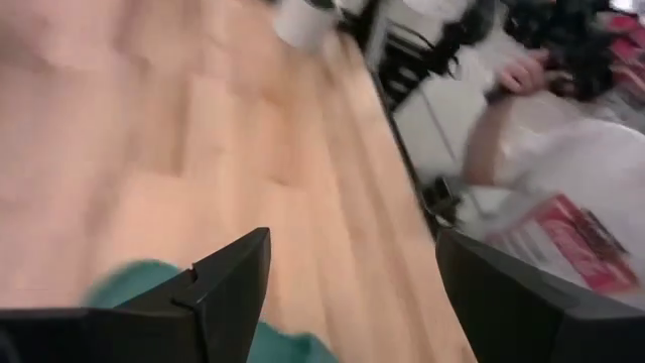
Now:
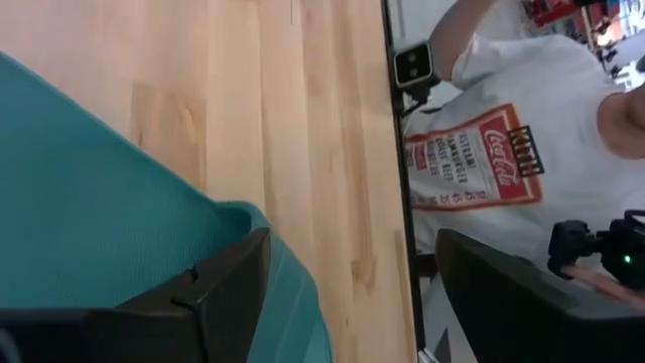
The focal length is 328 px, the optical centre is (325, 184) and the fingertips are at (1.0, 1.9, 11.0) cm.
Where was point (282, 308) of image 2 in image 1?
out of view
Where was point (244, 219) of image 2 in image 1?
[306, 346]
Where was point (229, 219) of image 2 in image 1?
[298, 348]
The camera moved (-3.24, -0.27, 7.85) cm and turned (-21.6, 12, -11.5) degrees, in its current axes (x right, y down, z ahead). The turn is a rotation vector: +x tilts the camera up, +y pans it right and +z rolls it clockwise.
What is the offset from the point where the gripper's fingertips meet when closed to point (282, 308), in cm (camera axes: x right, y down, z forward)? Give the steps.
In image 1: out of view, so can't triangulate
Depth by eye ~ 16.7 cm
Right of the camera = (x - centre x) * depth / focal length = (282 - 325) * 16.7 / 328 = -2.2 cm
Down from the camera = (y - centre y) * depth / focal length = (308 - 184) * 16.7 / 328 = 6.3 cm
Offset = (right, down, depth) - fingertips = (-2.2, 6.3, 16.7) - (1.0, 1.9, 11.0) = (-3.2, 4.4, 5.7) cm
Would the fingertips close on that exact spot? no
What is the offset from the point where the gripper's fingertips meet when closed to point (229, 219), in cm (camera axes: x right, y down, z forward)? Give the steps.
In image 1: (298, 348)
Lens distortion: small, but the shift is too small to rely on once the turn is undone
Depth by eye ~ 17.9 cm
Right of the camera = (x - centre x) * depth / focal length = (229 - 325) * 17.9 / 328 = -5.2 cm
Down from the camera = (y - centre y) * depth / focal length = (219 - 184) * 17.9 / 328 = 1.9 cm
Offset = (right, down, depth) - fingertips = (-5.2, 1.9, 17.9) - (1.0, 1.9, 11.0) = (-6.2, 0.0, 6.9) cm
Would the fingertips close on that exact spot? no
